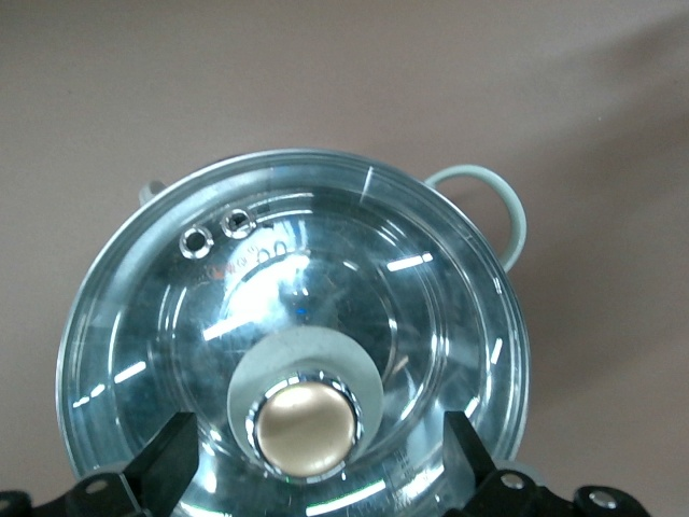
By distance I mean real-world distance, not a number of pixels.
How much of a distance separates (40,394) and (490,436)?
1.112 feet

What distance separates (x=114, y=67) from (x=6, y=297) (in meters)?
0.200

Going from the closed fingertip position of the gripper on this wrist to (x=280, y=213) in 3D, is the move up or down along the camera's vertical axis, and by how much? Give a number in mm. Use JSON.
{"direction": "up", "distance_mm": 87}

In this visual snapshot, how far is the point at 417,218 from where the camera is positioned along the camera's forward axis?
0.215 meters

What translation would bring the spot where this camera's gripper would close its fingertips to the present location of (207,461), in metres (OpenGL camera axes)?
(-0.064, -0.042, -0.055)

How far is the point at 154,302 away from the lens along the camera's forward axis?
21.5 cm

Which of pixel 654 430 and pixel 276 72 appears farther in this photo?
pixel 654 430

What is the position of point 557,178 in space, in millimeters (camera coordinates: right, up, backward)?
(186, 76, -370)

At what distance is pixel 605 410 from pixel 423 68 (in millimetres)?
352

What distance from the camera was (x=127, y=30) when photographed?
32.7cm

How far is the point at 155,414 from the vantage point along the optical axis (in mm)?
223

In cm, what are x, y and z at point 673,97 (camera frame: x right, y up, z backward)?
(29.8, 15.2, -37.9)

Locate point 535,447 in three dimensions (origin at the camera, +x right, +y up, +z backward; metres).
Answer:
(0.172, -0.169, -0.379)

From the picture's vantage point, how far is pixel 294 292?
0.716ft

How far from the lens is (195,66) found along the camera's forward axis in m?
0.333

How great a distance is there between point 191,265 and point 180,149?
0.161m

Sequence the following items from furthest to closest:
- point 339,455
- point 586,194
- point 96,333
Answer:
point 586,194 > point 96,333 > point 339,455

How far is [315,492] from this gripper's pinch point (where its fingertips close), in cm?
8.0

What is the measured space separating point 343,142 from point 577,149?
210mm

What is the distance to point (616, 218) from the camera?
378mm

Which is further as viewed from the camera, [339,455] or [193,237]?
[193,237]

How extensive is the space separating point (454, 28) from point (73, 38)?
308 mm

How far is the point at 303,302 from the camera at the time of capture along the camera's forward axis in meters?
0.218

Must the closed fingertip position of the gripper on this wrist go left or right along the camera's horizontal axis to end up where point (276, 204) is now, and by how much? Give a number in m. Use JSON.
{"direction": "left", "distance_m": 0.026}

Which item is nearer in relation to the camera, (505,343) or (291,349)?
(291,349)

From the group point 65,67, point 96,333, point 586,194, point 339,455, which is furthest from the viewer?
point 586,194

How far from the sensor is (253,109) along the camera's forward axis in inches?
13.35
